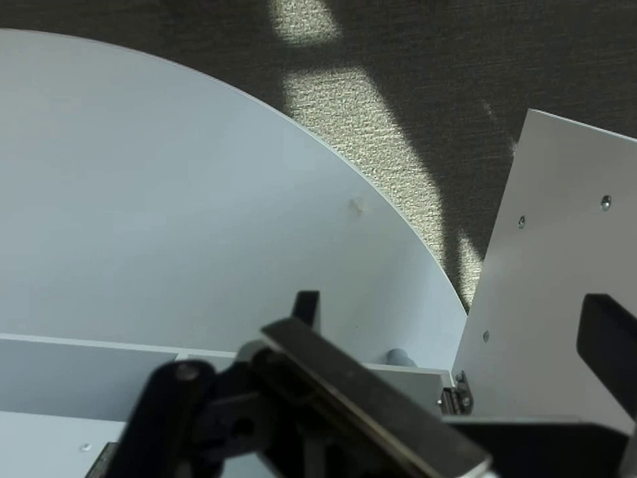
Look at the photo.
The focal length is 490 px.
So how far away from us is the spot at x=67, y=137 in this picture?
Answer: about 19.2 inches
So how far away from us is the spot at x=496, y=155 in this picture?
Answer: about 48.7 inches
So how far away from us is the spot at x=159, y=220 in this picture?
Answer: about 20.0 inches
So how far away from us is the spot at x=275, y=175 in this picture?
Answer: about 19.0 inches
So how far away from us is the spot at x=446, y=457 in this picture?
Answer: about 2.8 inches
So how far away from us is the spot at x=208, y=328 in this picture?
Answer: about 21.3 inches
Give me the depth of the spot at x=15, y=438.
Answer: about 13.7 inches
